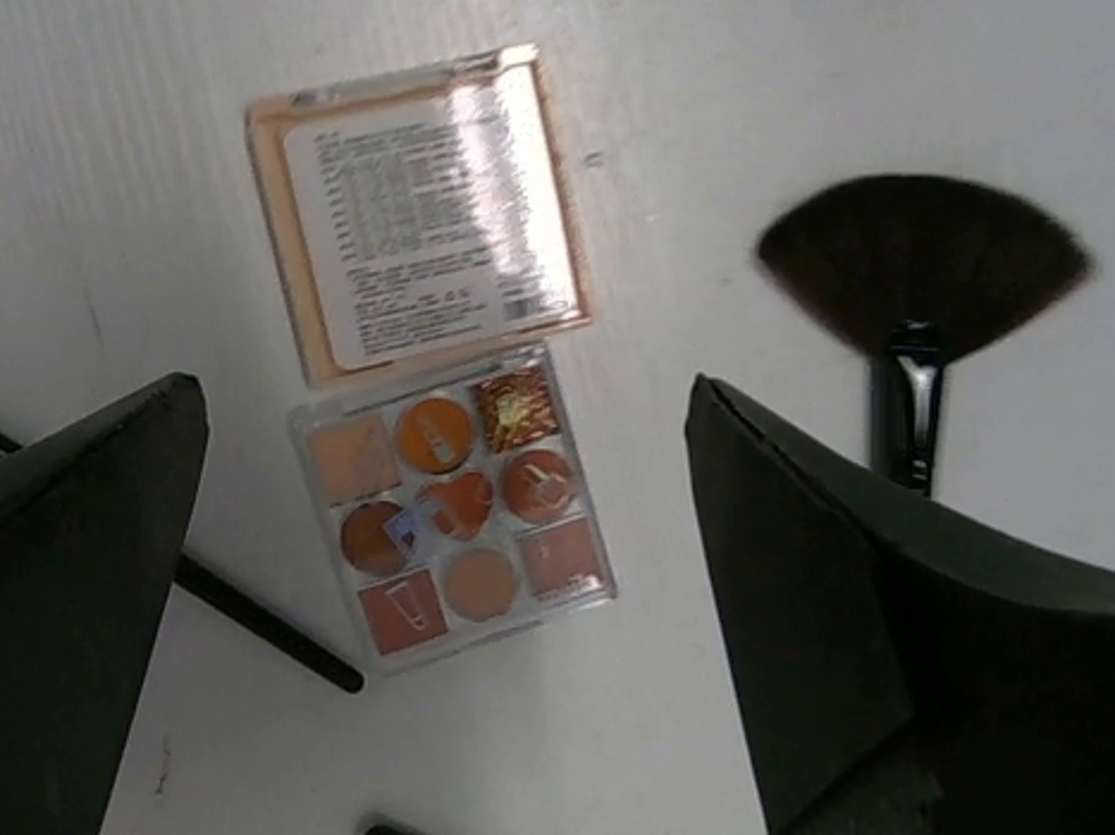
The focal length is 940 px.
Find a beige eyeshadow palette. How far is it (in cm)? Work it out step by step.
Pixel: (447, 483)
Edges: (417, 379), (497, 636)
Size in the image = √((497 − 417)² + (636 − 379)²) = 269 px
Real size ≈ 7.1 cm
Distance = focal length × real size ÷ size in the image = 940 × 7.1 ÷ 269 = 24.8 cm
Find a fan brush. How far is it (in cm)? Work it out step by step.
Pixel: (920, 268)
Edges: (786, 215), (975, 351)
Size in the image = √((975 − 786)² + (351 − 215)²) = 233 px
Real size ≈ 6.1 cm
Distance = focal length × real size ÷ size in the image = 940 × 6.1 ÷ 233 = 24.6 cm
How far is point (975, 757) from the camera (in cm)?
6.5
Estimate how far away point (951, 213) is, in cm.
23.9
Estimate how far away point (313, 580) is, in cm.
23.8
